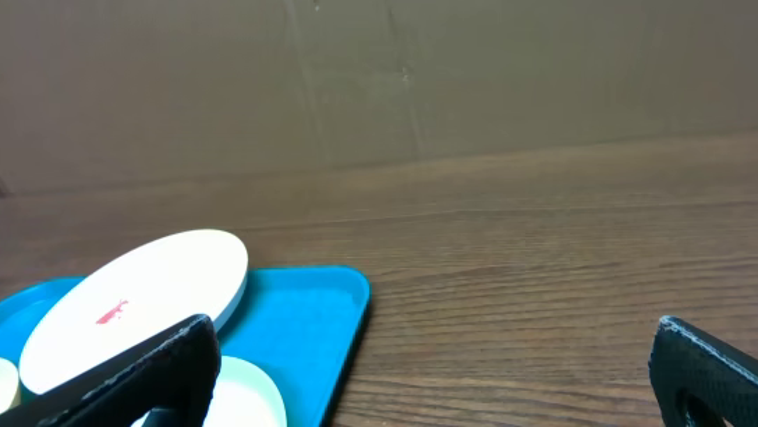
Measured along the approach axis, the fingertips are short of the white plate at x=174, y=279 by 29.1 cm.
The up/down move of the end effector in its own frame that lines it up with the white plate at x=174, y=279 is 21.1 cm down.
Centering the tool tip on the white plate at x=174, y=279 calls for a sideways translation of 25.9 cm left.
